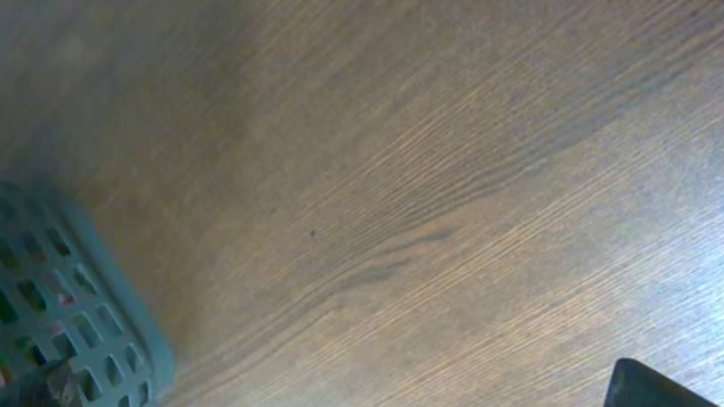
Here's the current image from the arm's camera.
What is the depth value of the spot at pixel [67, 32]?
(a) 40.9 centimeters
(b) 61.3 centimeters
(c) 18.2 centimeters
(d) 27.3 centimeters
a
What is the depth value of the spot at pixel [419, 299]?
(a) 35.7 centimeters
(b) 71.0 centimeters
a
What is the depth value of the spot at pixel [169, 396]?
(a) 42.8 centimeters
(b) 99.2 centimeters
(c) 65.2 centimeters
a
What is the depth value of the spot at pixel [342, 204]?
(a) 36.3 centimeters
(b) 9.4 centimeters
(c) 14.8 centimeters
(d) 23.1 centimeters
a
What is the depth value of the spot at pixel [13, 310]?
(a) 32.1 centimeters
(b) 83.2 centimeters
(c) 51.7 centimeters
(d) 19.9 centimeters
a
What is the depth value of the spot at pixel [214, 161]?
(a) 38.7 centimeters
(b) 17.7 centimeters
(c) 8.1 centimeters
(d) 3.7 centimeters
a
